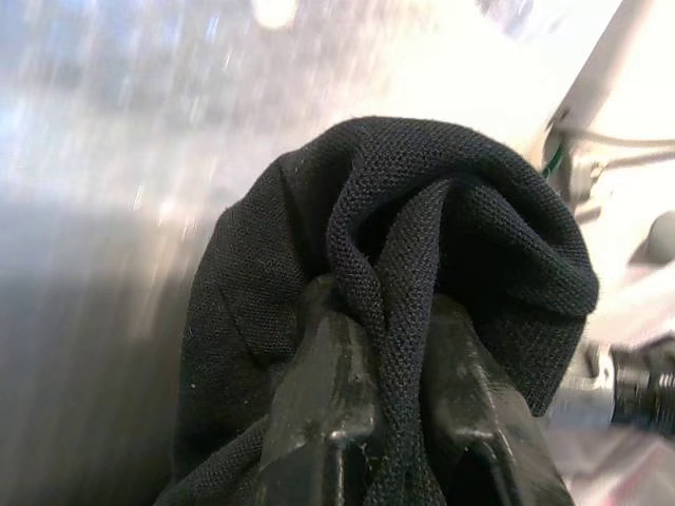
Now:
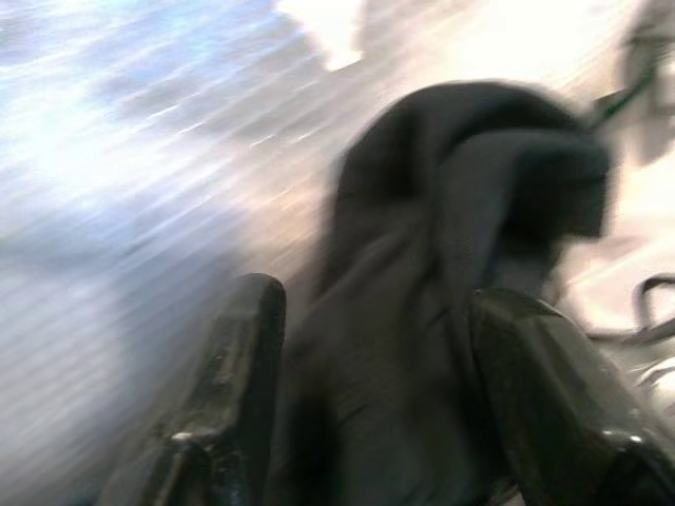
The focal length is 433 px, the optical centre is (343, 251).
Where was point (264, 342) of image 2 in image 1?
on the gripper
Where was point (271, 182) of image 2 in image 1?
[155, 201]
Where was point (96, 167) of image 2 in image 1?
out of view
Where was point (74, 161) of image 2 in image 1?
out of view
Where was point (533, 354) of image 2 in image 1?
on the gripper
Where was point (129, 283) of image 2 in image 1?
out of view
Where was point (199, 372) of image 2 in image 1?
on the gripper
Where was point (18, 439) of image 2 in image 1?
out of view
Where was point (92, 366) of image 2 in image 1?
out of view
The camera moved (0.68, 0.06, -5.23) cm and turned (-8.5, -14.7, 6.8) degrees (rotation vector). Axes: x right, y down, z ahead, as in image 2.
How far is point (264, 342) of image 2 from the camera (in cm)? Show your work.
Match in image 1: it moves with the camera, so can't triangulate
Depth ≈ 7.1 cm
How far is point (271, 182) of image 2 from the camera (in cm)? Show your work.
Match in image 1: (155, 201)
Lens distortion: small
Without the rotation = (155, 201) rotated by (8.5, 14.7, -6.8) degrees = (265, 156)
Disparity in y = 156 - 182 = -26 px
Pixels from centre = 156 - 251 = -95 px
Depth = (focal length × move down - pixels from centre × move ahead) / disparity = (433 × 0.06 - (-95) × (-5.23)) / (-26) = (25.98 - 496.85) / (-26) = -470.87 / (-26) = 18.1 cm
